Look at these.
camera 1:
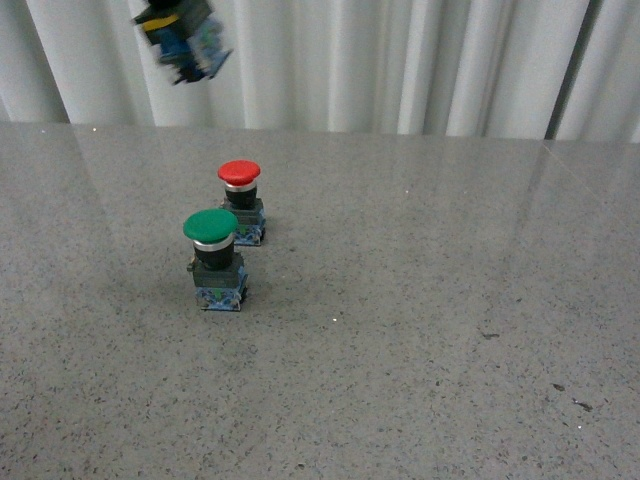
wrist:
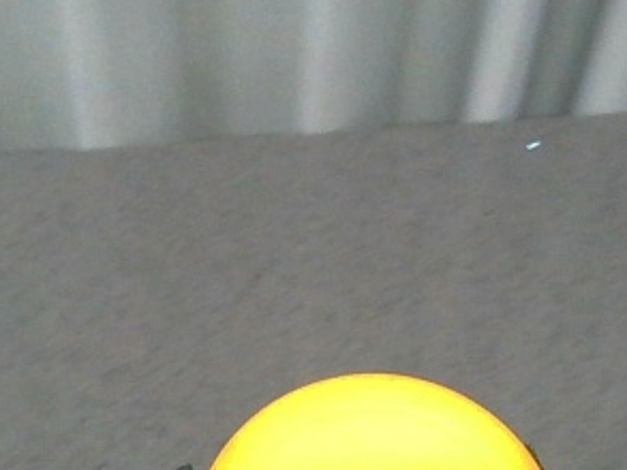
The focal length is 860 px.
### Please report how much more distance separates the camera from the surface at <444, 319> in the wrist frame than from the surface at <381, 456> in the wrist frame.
roughly 0.349m

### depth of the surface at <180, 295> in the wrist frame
roughly 0.435m

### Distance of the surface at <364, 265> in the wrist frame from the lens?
roughly 0.459m

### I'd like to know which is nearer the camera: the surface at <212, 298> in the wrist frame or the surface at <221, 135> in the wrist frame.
the surface at <212, 298> in the wrist frame

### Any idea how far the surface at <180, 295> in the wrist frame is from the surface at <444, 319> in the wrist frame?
roughly 0.134m

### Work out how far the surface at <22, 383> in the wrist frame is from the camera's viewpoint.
roughly 0.385m

